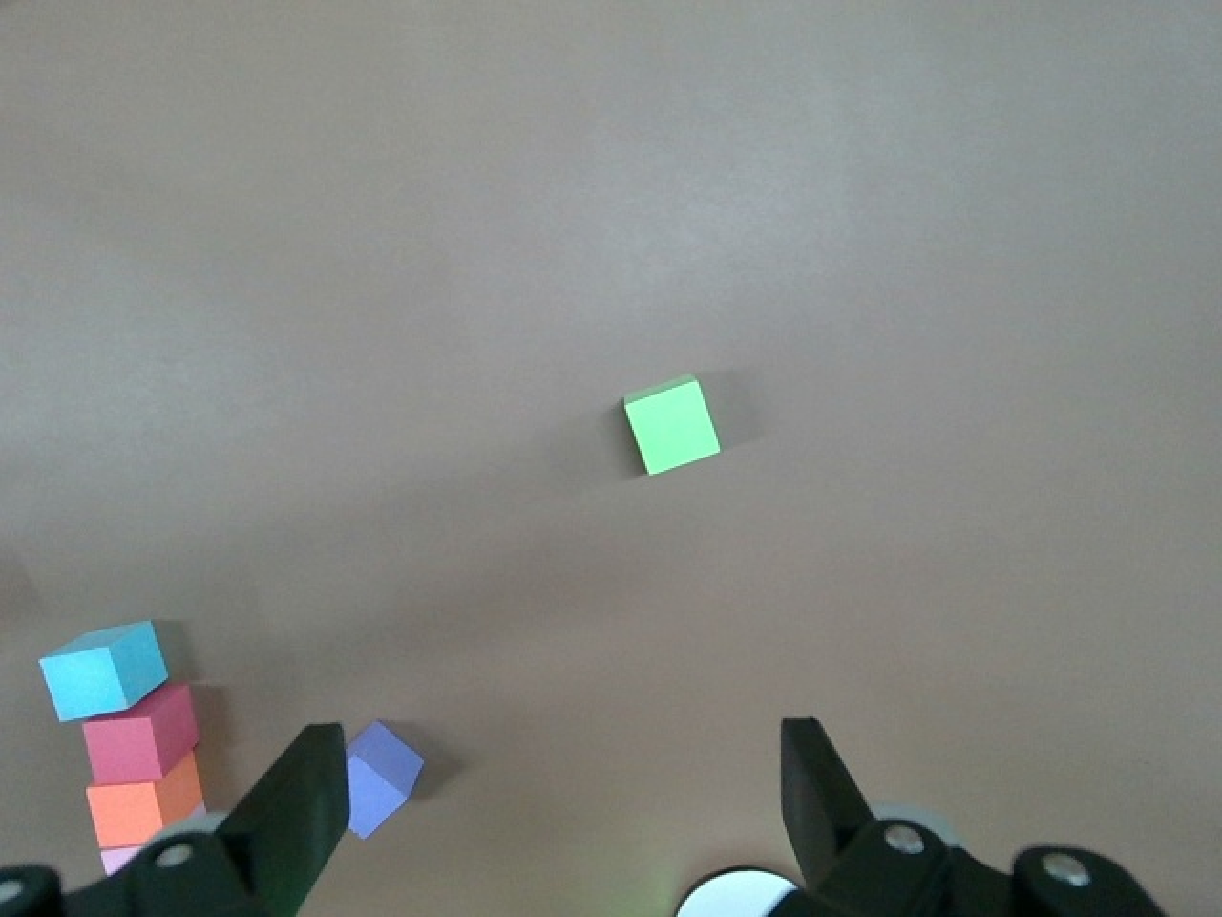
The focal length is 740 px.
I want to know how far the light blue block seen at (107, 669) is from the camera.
I'd estimate 24.4 inches.
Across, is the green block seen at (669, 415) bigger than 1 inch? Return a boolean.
true
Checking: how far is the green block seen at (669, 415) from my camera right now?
I'd say 23.1 inches.
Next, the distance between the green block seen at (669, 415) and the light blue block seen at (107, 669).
Just about 20.5 inches.
